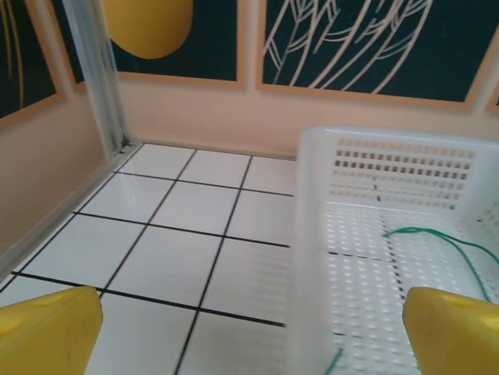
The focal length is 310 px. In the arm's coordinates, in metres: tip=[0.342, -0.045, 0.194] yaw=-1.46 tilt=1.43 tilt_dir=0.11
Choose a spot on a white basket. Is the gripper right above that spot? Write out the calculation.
White basket: at (369, 183)
Going straight down, the gripper lands: below the picture
Offset right in the picture ≈ 0.167 m
Offset up in the picture ≈ 0.292 m
Picture right, in the arm's axes = (cos(yaw), sin(yaw)) = (cos(-1.46), sin(-1.46)) = (0.111, -0.994)
Picture up, in the arm's axes = (-sin(yaw), cos(yaw)) = (0.994, 0.111)
Move = offset right × picture right + offset up × picture up = 0.167 × (0.111, -0.994) + 0.292 × (0.994, 0.111) = (0.309, -0.134) m
Goal = tip + move = (0.342, -0.045) + (0.309, -0.134) = (0.651, -0.179) m
Length of the move = √(0.309² + (-0.134)²) = 0.337 m
Lined up (within 0.02 m)? 0.337 ≥ 0.02, so no
